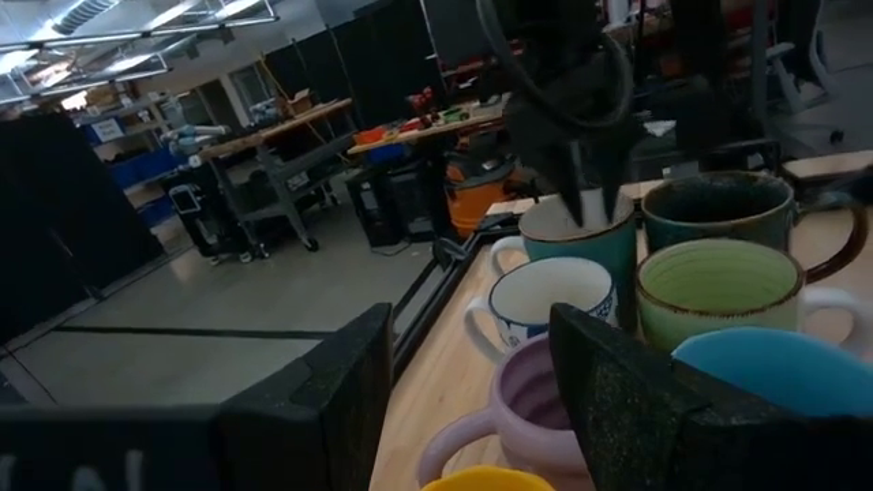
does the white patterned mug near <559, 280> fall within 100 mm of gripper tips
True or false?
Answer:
False.
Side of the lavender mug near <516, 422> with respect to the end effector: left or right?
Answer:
Right.
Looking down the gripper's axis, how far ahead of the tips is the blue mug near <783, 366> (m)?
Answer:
Roughly 0.089 m.
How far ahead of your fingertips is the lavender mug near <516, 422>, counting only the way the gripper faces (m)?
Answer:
Roughly 0.072 m.
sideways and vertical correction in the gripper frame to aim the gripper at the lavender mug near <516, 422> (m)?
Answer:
0.026 m to the right / 0.093 m down.
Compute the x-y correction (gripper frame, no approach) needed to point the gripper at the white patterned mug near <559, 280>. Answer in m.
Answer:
0.072 m to the right / 0.068 m down.
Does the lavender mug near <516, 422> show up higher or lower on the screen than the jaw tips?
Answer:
Lower.
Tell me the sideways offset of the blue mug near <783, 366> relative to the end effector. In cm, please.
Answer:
16.2 cm to the right.
